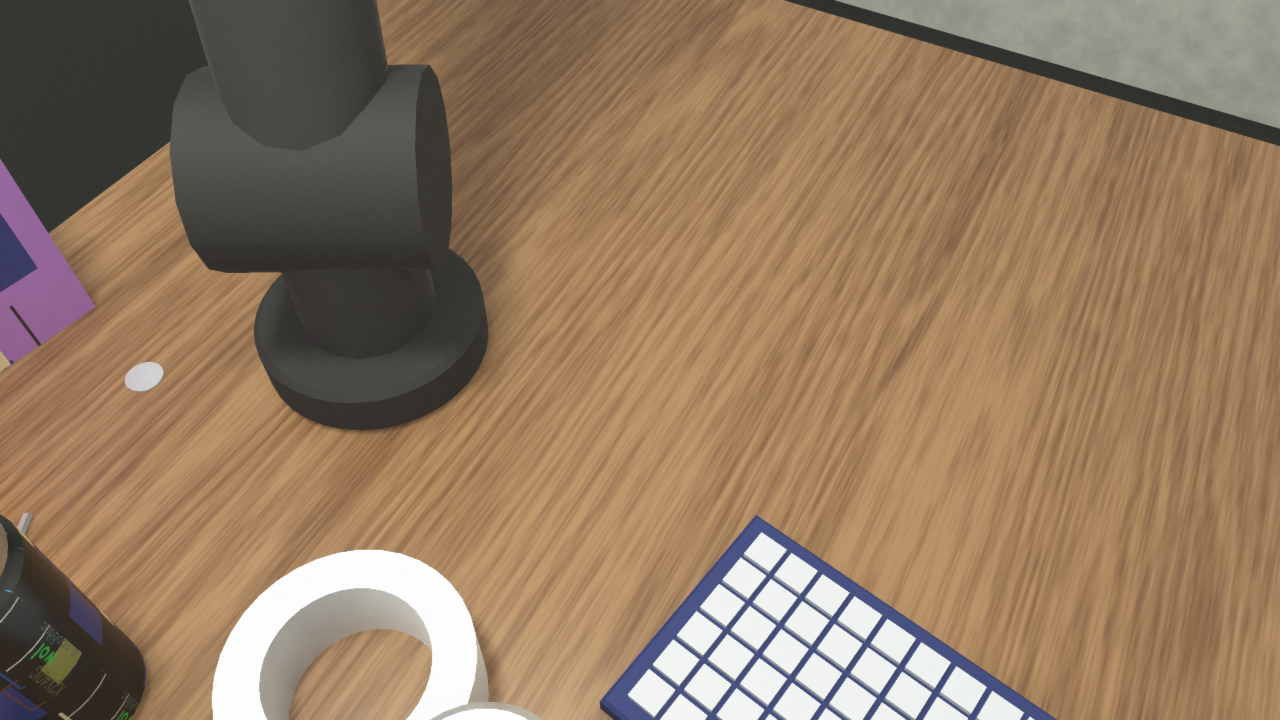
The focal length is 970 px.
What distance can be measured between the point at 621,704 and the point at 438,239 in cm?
25.0

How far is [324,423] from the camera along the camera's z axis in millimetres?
564

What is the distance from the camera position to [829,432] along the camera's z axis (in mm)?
572

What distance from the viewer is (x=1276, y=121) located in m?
2.113

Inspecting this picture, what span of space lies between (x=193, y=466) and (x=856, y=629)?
376 millimetres

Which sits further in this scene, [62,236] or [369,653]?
[62,236]

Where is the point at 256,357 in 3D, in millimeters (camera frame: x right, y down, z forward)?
(-239, -2, 602)

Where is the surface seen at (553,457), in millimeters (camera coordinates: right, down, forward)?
(-50, 56, 559)

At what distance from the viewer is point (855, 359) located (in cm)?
60.6

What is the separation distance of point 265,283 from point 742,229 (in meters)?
0.324

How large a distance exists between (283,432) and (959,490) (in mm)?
392

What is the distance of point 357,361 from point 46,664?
0.717 ft

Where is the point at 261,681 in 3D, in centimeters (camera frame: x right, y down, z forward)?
(-16.8, 14.3, 43.1)

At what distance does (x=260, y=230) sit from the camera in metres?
0.462

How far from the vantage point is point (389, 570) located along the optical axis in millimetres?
461

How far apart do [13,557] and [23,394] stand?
25.2 centimetres

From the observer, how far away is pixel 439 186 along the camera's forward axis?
1.679 ft

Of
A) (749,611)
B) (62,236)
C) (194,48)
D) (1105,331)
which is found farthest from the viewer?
(194,48)

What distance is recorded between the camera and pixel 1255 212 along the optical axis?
69.5 centimetres

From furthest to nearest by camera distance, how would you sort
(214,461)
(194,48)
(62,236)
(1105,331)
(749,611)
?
(194,48) → (62,236) → (1105,331) → (214,461) → (749,611)

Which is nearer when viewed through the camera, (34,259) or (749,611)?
(749,611)

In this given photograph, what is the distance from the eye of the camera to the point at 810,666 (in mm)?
466
